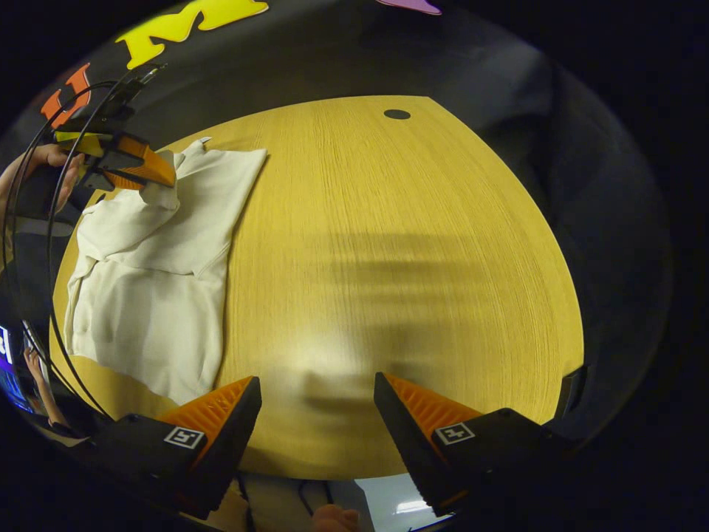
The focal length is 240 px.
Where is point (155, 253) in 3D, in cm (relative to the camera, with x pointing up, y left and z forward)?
(2.4, 28.3, 25.1)

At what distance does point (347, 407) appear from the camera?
18.2cm

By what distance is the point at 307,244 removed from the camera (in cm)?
26.1

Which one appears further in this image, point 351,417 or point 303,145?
point 303,145

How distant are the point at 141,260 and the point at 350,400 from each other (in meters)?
0.36

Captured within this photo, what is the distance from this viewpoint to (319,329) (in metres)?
0.22

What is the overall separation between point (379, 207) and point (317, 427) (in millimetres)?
281

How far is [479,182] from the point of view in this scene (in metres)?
0.30

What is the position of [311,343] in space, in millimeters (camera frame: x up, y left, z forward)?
(-84, 40, 212)

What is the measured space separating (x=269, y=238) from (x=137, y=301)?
0.21 m

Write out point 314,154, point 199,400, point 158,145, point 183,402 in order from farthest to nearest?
point 158,145 → point 314,154 → point 183,402 → point 199,400

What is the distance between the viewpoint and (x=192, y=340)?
19.9cm

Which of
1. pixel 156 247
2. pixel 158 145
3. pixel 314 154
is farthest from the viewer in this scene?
pixel 158 145

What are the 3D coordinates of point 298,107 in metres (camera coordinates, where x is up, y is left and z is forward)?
(0.450, 0.117, 0.452)

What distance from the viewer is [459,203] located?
0.28m

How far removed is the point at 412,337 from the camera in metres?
0.21

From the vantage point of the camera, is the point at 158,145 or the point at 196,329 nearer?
the point at 196,329

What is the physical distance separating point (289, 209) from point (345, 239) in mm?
91

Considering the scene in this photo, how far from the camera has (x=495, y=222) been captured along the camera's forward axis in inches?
10.40

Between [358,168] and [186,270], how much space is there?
0.919ft

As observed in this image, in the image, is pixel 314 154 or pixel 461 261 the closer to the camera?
pixel 461 261

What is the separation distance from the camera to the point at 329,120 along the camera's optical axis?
1.313ft

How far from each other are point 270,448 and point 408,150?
0.49m
